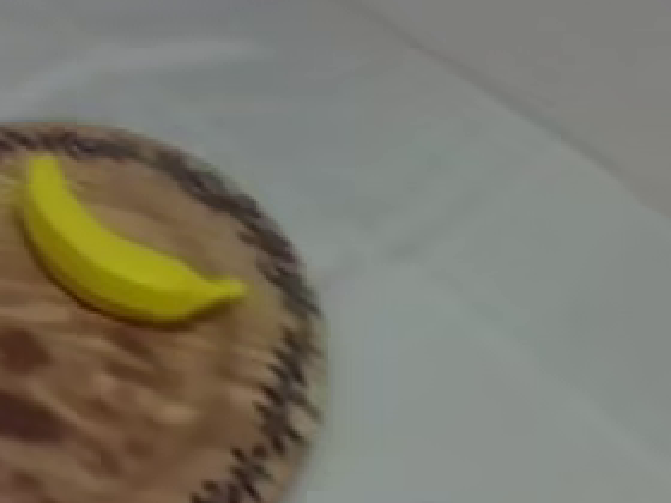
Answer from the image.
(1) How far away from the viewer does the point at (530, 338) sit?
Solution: about 52.8 cm
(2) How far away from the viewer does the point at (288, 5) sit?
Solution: about 69.5 cm
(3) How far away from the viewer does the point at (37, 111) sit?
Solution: about 56.2 cm
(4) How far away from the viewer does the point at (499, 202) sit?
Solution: about 59.9 cm
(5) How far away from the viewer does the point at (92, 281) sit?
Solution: about 45.9 cm
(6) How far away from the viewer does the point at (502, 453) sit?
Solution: about 47.0 cm
